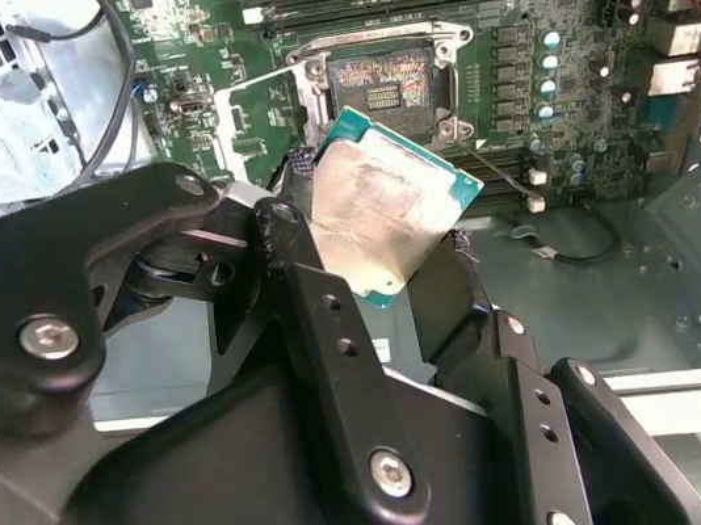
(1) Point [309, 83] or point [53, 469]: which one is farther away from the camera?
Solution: That would be point [309, 83].
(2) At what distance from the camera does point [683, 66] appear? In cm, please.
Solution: Roughly 26.2 centimeters.
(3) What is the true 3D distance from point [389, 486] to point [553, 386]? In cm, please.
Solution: That's roughly 5.2 centimeters.
